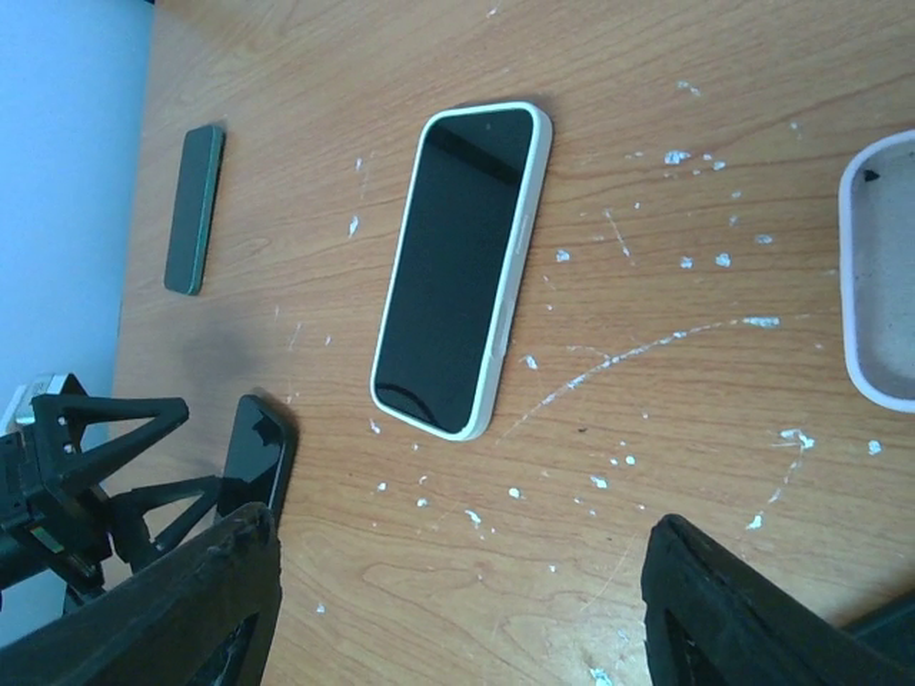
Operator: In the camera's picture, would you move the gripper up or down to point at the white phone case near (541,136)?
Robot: up
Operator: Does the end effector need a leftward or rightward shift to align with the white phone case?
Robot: right
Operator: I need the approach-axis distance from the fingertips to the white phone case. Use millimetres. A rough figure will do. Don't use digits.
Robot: one hundred seventy-seven millimetres
